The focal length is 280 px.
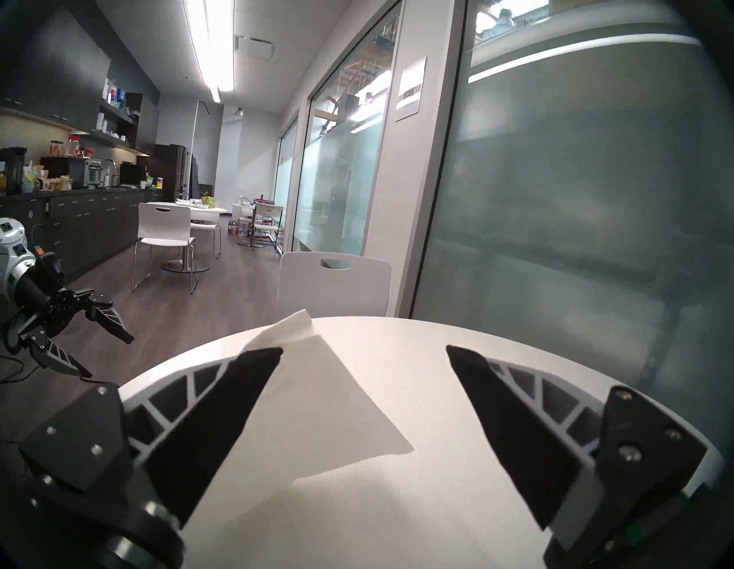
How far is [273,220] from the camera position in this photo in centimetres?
511.2

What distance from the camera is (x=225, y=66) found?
3.877 meters

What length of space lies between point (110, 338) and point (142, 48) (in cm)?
447.2

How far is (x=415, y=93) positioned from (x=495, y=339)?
48.17 inches

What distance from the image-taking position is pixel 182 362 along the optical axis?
36.5cm

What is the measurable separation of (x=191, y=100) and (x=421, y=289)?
654.2 cm

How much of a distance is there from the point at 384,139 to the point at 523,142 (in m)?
0.887

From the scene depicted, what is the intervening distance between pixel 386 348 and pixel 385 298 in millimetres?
680

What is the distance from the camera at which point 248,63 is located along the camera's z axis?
12.837 feet

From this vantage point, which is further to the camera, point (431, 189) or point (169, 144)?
point (169, 144)

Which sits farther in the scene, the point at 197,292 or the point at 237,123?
the point at 237,123

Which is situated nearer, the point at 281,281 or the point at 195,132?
the point at 281,281

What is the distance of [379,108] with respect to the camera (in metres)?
1.778

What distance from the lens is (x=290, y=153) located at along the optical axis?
16.589 ft

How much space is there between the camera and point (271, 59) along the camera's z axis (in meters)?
3.793

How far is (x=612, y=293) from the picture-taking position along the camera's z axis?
588mm

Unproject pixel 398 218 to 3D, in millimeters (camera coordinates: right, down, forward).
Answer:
(174, -297, 1371)

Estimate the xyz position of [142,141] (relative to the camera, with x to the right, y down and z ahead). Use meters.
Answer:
(-3.862, -2.380, 4.195)

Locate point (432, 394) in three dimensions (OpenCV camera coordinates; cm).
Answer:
(10.0, 16.8, 39.2)

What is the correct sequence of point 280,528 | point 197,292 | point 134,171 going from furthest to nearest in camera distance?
1. point 134,171
2. point 197,292
3. point 280,528

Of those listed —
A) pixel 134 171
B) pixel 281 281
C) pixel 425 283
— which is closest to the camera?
pixel 281 281

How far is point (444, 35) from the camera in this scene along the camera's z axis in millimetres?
1072

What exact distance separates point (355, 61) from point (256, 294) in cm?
242.7
